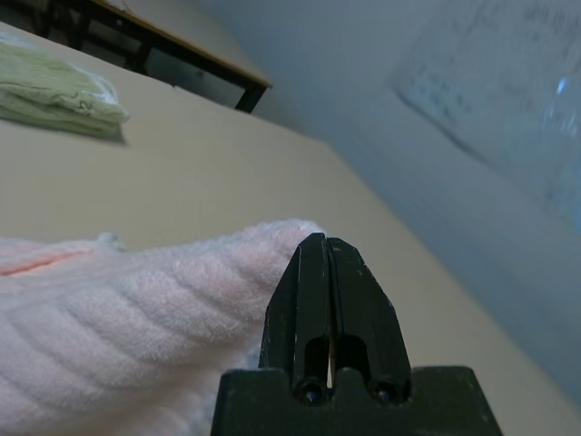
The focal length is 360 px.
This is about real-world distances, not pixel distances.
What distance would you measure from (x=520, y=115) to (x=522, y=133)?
0.050 m

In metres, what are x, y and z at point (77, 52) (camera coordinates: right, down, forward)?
(-0.369, -0.295, 0.617)

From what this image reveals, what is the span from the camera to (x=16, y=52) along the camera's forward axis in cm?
42.2

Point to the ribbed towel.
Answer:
(137, 310)

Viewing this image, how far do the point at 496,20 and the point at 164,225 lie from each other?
43.25 inches

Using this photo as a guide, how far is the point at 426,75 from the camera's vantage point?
1.149 m

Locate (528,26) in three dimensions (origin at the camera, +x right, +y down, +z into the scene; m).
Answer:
(0.643, -0.514, 0.936)

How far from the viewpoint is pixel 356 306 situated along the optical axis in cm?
8.4

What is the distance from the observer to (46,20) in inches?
44.68

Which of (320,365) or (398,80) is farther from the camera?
(398,80)

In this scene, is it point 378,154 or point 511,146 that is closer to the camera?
point 511,146

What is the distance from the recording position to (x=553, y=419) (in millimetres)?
623

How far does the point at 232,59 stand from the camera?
130.2 centimetres

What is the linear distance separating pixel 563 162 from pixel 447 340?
608 mm

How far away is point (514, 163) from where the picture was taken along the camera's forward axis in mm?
956

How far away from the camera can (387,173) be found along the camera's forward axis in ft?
4.134

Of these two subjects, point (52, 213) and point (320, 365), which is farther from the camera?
point (52, 213)
